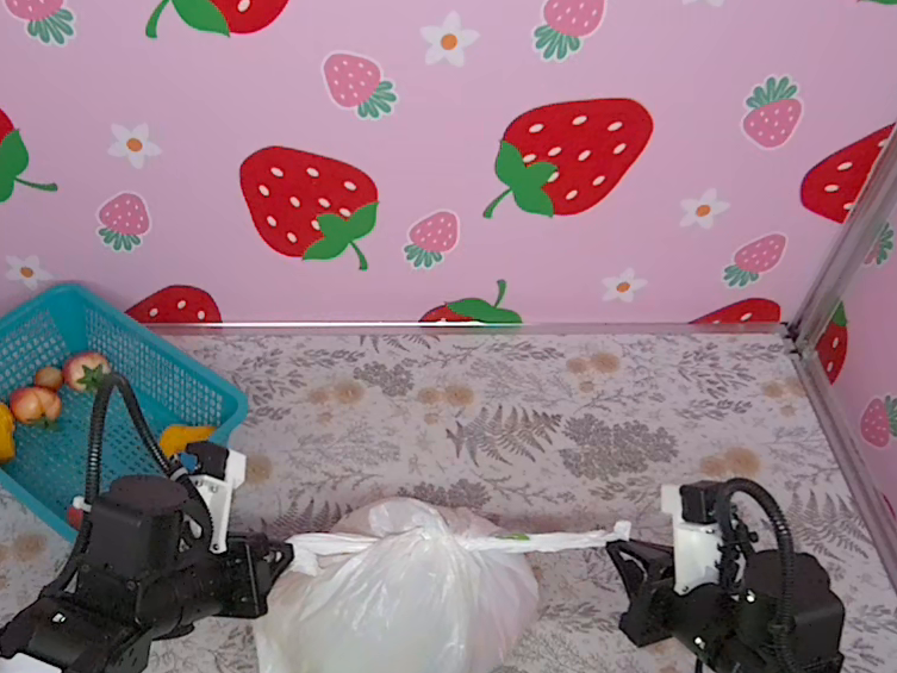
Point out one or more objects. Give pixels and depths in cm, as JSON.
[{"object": "red fake apple", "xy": [44, 407], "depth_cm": 109.7}]
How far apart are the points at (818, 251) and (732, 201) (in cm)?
15.9
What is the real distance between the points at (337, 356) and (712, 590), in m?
0.631
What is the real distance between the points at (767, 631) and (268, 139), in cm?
76.3
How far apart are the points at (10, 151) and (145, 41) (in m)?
0.232
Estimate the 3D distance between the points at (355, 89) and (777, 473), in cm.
69.5
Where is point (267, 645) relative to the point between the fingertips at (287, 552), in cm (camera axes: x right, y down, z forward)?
-2.3, 9.7, 4.0
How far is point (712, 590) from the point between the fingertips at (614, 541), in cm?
12.0
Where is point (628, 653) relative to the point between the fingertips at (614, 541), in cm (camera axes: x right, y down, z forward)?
4.7, 13.5, 10.3
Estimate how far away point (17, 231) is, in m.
1.135
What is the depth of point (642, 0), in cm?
93.0
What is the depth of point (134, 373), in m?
1.127
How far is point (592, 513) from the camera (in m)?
1.050
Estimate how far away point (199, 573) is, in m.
0.695
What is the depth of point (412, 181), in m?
1.100
